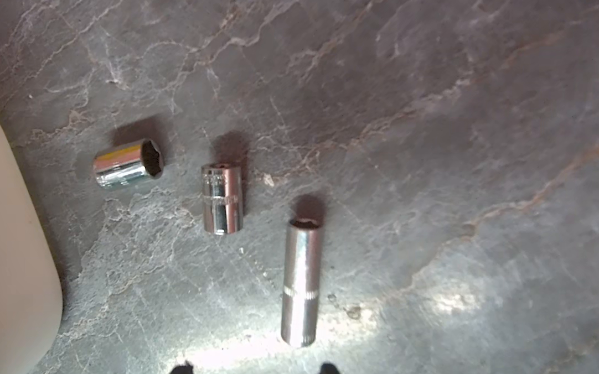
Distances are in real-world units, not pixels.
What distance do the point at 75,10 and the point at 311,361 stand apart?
182 millimetres

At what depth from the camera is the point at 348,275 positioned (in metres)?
0.16

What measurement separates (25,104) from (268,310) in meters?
0.15

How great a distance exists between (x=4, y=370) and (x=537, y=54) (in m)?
0.23

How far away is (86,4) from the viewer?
0.15 m

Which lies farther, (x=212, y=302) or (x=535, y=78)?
(x=212, y=302)

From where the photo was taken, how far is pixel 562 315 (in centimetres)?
15.7

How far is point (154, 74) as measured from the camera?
155 mm

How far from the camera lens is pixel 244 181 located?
160 mm

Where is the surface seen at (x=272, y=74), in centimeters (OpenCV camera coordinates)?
(-1.2, -4.3, 15.1)

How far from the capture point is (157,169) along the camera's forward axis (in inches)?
6.14

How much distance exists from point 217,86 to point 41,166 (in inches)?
3.91

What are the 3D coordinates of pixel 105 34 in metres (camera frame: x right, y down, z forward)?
(-0.087, -0.064, 0.154)

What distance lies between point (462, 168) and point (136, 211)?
0.14m

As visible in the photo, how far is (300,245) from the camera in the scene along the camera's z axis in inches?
5.85

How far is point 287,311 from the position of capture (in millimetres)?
156

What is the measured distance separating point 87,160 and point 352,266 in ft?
0.43

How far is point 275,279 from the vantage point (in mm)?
167

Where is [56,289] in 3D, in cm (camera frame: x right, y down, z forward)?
(-12.1, 4.8, 17.1)

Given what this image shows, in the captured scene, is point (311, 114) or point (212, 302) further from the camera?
point (212, 302)
